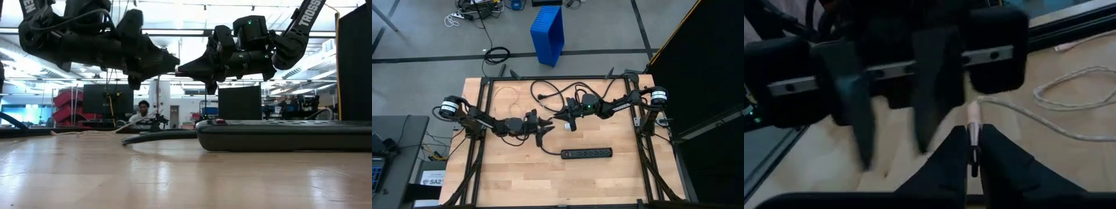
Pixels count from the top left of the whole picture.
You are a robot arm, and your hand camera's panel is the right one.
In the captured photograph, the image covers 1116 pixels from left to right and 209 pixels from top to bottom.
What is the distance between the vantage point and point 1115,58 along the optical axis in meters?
0.353

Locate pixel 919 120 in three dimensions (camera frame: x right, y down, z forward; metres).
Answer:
(-0.004, 0.007, 0.122)

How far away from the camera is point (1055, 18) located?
511mm

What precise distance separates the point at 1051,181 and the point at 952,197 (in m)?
0.035

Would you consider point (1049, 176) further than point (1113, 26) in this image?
No

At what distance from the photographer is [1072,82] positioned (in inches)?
13.59

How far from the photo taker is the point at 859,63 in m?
0.158

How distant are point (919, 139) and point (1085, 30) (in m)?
0.433

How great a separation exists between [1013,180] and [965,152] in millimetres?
20

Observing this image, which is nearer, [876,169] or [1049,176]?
[1049,176]

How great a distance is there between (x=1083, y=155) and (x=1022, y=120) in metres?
0.088

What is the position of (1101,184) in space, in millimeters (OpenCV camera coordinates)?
(149, 70, 220)

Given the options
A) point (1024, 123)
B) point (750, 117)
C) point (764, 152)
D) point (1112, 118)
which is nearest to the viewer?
point (1112, 118)

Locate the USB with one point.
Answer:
[974,117]

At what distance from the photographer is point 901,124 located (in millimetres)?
426

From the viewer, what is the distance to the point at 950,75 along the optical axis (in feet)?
0.528

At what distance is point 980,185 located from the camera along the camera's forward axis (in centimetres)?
27.1

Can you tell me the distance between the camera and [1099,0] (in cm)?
52.0
